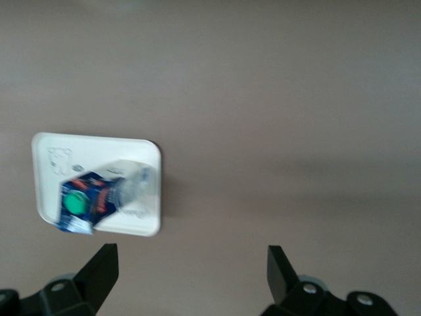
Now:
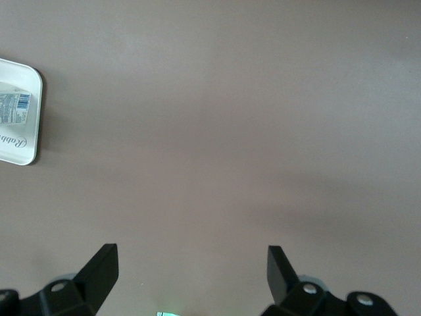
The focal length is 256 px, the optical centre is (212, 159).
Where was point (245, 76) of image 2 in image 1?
[373, 107]
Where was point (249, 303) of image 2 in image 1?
out of view
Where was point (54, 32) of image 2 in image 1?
[166, 103]
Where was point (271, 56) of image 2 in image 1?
[400, 80]
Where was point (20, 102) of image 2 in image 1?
[141, 176]
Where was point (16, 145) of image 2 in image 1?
[140, 217]
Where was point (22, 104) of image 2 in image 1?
[144, 177]
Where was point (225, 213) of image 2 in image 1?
[369, 254]
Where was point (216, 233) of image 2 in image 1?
[361, 277]
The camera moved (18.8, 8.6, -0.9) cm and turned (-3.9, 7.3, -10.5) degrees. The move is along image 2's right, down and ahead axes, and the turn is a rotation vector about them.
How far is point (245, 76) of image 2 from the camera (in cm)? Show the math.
Match in image 1: (373, 107)
Lens distortion: small
Corrected for the turn = (373, 107) rotated by (3.9, -7.3, 10.5) degrees = (340, 119)
Disparity in x = 340 − 245 = 95 px
Pixels from centre = 340 − 212 = 128 px
Depth = (focal length × move right − pixels from centre × move ahead) / disparity = (256 × 18.8 − 128 × (-0.9)) / 95 = (4812.8 − (-115.2)) / 95 = 4928 / 95 = 51.9 cm
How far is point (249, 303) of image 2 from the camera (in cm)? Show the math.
Match in image 1: out of view, so can't triangulate
Depth by eye ≈ 63.0 cm
